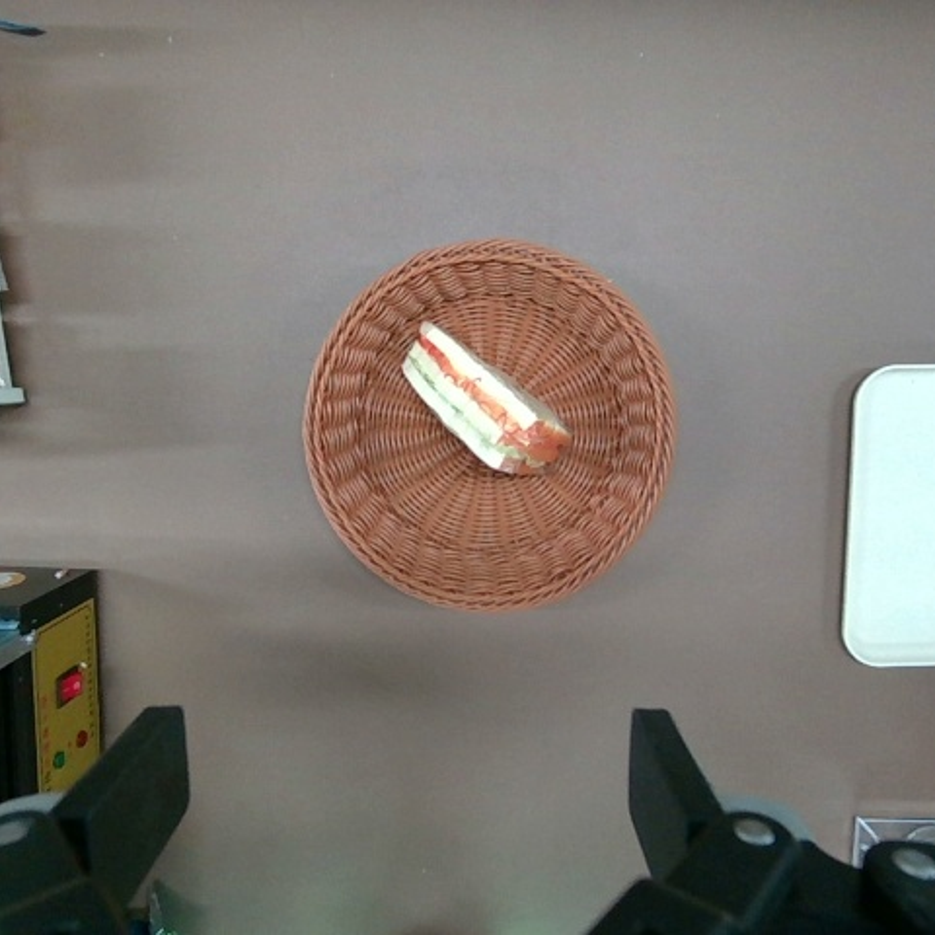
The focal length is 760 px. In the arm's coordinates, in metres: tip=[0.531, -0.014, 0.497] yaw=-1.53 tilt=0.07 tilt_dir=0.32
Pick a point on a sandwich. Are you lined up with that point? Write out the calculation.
Sandwich: pixel (486, 398)
Where the gripper would land: (465, 483)
Error right in the image ~ 0.018 m
Error up in the image ~ 0.071 m
Image right, in the arm's axes = (cos(yaw), sin(yaw)) = (cos(-1.53), sin(-1.53)) = (0.041, -0.999)
Image up, in the arm's axes = (-sin(yaw), cos(yaw)) = (0.999, 0.041)
Move = error right * image right + error up * image up = 0.018 * (0.041, -0.999) + 0.071 * (0.999, 0.041) = (0.072, -0.015) m
Goal = tip + move = (0.531, -0.014) + (0.072, -0.015) = (0.603, -0.029) m
Length of the move = sqrt(0.072**2 + (-0.015)**2) = 0.074 m
Lined up (within 0.02 m)? 0.074 >= 0.02, so no
